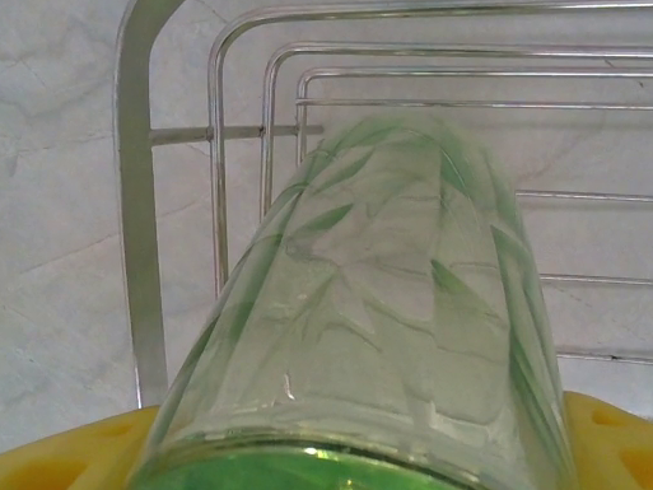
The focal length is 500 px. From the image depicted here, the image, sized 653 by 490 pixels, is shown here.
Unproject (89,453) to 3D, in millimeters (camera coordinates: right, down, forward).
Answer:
(-34, 30, 72)

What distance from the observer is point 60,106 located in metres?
0.222

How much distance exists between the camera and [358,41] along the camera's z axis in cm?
19.3

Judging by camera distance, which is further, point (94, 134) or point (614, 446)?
point (94, 134)

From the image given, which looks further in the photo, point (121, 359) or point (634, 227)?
point (121, 359)

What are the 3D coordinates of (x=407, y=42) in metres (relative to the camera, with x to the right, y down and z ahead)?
(0.031, -0.078, 0.190)

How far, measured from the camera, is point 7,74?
0.732 ft

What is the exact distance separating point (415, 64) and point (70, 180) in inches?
6.34

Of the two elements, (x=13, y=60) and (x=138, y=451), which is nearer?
(x=138, y=451)

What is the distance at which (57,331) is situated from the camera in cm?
25.3

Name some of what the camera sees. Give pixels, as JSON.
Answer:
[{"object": "green leaf-patterned cup", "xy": [391, 279]}, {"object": "dish rack", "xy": [133, 215]}]

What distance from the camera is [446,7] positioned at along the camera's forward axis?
0.603 feet

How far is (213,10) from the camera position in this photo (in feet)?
0.656

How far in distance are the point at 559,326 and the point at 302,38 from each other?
0.518ft

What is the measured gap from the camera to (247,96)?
206 mm

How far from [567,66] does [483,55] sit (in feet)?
0.102

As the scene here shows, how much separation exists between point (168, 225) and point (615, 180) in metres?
0.187

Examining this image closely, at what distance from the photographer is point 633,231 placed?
0.626ft
